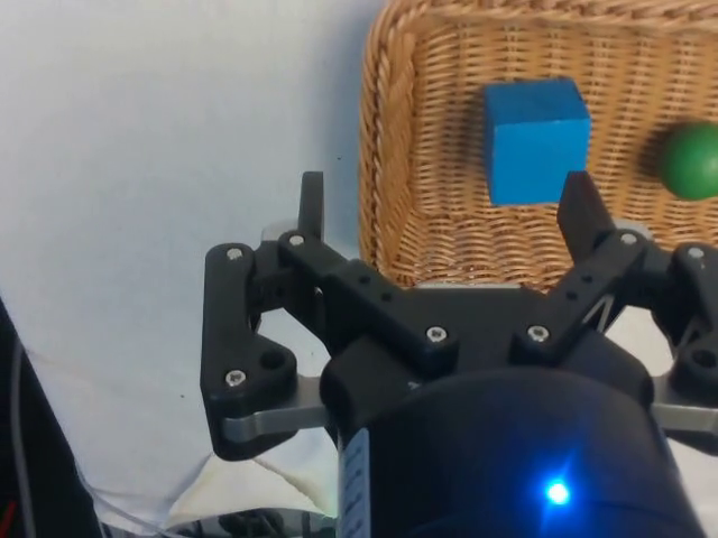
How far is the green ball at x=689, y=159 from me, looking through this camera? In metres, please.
0.38 m
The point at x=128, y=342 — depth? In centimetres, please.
56 cm
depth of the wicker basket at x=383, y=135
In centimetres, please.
35 cm
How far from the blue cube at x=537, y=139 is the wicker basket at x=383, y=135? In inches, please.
3 in
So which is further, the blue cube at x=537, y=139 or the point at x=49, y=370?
The point at x=49, y=370
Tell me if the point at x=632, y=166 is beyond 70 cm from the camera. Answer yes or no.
No
